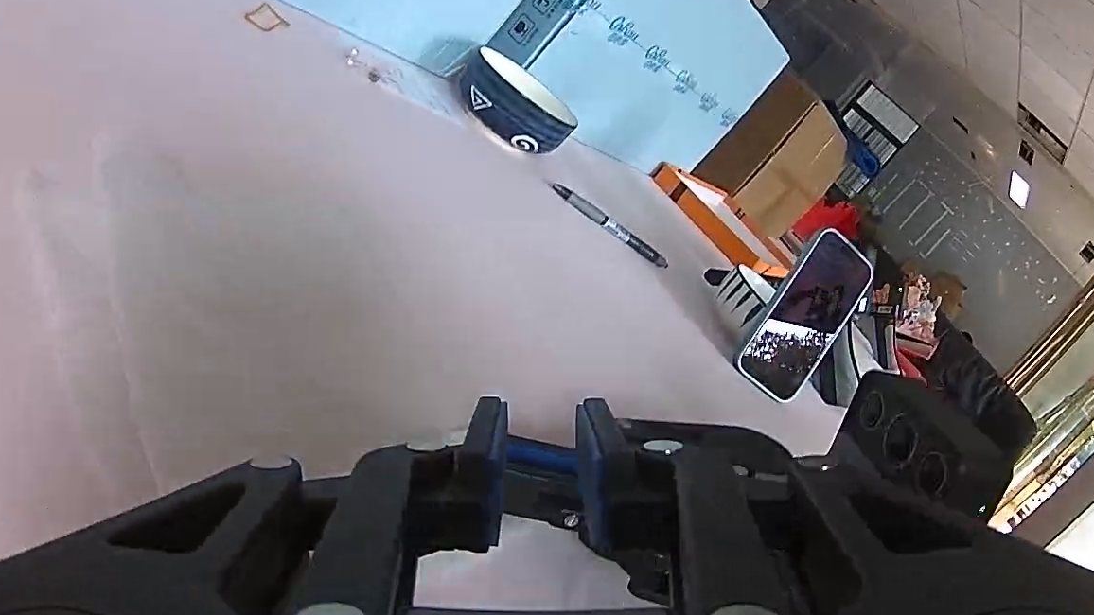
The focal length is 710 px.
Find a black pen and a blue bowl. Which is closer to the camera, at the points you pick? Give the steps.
Black pen: at (629, 235), depth ≈ 64.4 cm
Blue bowl: at (498, 90), depth ≈ 58.5 cm
Depths: 58.5 < 64.4
Answer: blue bowl
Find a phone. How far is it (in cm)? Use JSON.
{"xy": [793, 333], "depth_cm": 58.5}
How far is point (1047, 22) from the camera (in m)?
3.207
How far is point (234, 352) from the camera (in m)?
0.216
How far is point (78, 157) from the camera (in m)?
0.225
